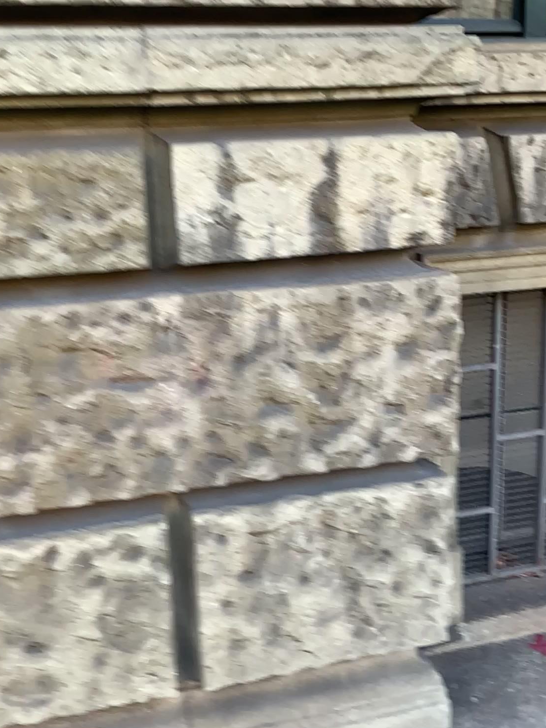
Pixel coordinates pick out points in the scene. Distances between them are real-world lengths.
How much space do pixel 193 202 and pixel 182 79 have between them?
24 centimetres

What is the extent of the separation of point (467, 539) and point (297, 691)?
0.87 meters

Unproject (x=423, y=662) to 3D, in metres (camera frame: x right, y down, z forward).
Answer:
(0.42, 0.83, 2.26)

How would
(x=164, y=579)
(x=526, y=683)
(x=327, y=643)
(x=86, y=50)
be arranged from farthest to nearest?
1. (x=526, y=683)
2. (x=327, y=643)
3. (x=164, y=579)
4. (x=86, y=50)

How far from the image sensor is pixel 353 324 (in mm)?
1771

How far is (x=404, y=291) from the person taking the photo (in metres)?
1.78

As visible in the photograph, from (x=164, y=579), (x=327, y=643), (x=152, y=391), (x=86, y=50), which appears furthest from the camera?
(x=327, y=643)

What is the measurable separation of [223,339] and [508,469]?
130 cm

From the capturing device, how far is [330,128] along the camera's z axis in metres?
1.69

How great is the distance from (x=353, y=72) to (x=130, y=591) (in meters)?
1.23

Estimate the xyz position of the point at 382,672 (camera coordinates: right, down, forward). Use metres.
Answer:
(0.28, 0.79, 2.07)

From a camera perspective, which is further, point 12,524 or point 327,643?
point 327,643

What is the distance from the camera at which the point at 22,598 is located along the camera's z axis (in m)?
1.74

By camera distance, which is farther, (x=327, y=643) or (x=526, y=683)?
(x=526, y=683)

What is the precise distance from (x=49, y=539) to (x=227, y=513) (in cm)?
39

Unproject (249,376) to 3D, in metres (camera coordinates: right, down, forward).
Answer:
(-0.05, 0.03, 1.75)

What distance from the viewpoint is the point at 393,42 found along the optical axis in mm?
1623

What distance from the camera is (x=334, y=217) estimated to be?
5.59ft

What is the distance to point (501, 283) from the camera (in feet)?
7.48

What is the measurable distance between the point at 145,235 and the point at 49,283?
0.73 feet

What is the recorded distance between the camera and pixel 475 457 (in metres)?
2.57

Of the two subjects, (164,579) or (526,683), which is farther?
(526,683)

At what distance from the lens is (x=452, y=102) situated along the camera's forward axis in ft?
6.54
